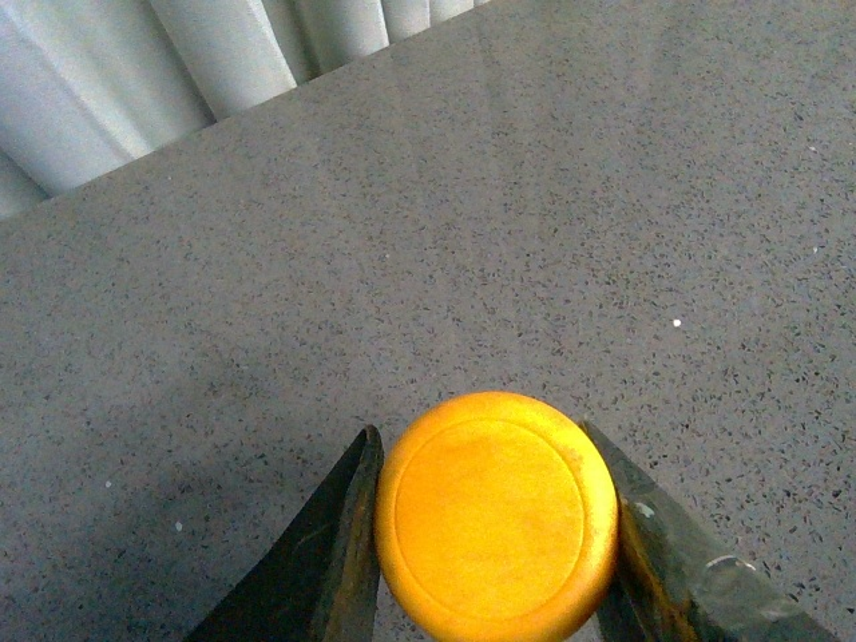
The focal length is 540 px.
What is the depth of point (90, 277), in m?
0.327
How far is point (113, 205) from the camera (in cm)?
36.7
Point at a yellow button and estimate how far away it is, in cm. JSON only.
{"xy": [498, 514], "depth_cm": 7.8}
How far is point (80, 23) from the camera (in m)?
0.330
